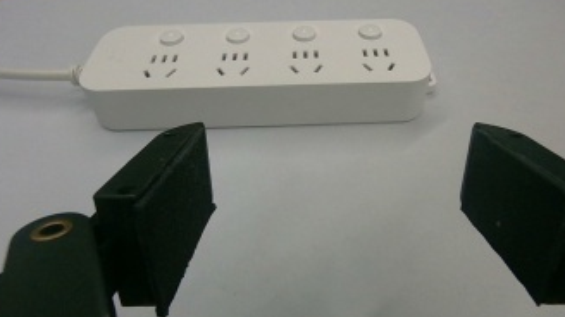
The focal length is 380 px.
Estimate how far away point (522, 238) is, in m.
0.085
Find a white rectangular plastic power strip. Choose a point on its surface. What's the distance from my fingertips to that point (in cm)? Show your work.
Where the fingertips would meet: at (345, 170), depth: about 11.2 cm
White rectangular plastic power strip: at (300, 73), depth: about 21.5 cm
Forward = object depth - fingertip depth = 21.5 - 11.2 = 10.3 cm
Right of the fingertips: about -1.6 cm
Down from the fingertips: about -5.4 cm
Straight-line distance = sqrt(forward^2 + right^2 + down^2) = sqrt(10.3^2 + (-1.6)^2 + (-5.4)^2) = 11.7 cm
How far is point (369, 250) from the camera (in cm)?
17.6
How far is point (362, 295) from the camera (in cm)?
16.2
